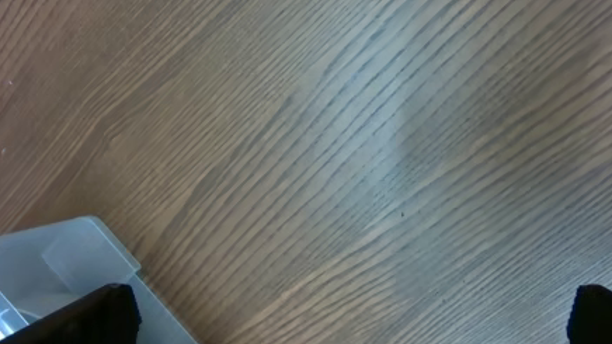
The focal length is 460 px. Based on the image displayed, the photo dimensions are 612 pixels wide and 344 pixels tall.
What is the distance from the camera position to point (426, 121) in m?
0.336

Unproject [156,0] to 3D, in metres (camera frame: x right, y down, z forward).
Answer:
(-0.123, -0.142, 0.380)

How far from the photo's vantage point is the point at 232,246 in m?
0.402

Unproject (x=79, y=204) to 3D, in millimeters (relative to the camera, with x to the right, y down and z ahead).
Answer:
(-206, 29, 438)

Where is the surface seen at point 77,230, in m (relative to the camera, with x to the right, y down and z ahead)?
(-0.198, 0.051, 0.419)

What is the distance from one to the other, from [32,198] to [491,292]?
16.47 inches

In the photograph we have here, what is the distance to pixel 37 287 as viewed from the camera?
1.134 ft

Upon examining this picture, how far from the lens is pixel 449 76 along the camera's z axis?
32.5 centimetres

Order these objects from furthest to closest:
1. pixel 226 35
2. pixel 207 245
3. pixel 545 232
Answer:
pixel 207 245
pixel 226 35
pixel 545 232

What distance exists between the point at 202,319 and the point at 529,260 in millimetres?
282

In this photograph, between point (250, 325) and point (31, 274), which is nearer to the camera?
point (31, 274)

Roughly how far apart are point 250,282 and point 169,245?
81mm

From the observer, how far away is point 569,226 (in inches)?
12.63

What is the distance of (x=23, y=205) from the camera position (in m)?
0.456

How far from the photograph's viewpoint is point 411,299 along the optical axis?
1.197 feet

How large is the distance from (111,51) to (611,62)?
0.394 meters

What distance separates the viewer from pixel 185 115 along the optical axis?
0.391m

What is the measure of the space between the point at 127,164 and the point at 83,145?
0.152 ft

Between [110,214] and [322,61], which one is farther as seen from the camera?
[110,214]

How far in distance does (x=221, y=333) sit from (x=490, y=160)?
0.904ft

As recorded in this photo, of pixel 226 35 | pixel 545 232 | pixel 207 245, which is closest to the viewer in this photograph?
pixel 545 232

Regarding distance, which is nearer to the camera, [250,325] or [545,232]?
[545,232]

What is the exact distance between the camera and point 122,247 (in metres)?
0.432
